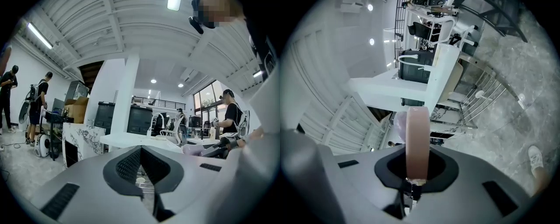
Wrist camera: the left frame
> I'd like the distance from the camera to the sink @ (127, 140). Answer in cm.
Around 60.3 cm.
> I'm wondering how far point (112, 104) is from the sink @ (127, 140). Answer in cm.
approx 102.3 cm
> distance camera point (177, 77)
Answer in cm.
The depth is 502.0 cm.
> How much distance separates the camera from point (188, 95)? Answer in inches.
About 250.2 in from the camera.
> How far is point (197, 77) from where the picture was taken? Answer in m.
Estimated at 4.121 m.
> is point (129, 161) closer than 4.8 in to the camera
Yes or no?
Yes
